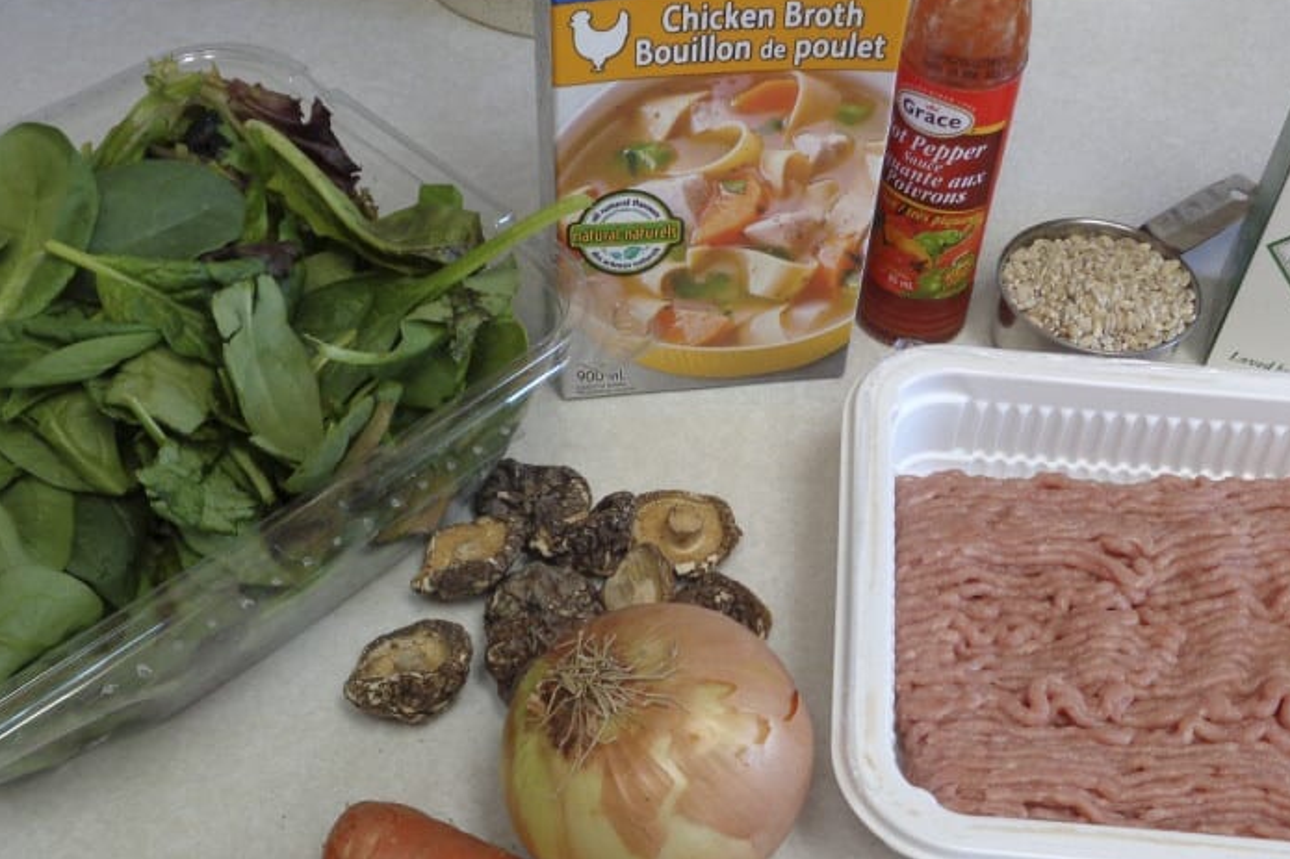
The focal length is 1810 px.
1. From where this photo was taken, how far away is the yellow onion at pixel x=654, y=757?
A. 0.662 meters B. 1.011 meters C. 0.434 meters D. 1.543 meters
C
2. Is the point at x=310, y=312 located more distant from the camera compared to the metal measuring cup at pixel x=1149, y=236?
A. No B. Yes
A
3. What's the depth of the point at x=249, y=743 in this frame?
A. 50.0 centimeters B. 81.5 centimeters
A
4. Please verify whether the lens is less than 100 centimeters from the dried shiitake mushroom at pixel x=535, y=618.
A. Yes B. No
A
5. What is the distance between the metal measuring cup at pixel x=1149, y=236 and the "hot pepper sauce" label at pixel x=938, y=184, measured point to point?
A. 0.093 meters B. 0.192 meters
A
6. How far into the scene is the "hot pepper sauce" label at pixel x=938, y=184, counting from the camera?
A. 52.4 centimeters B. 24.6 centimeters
A
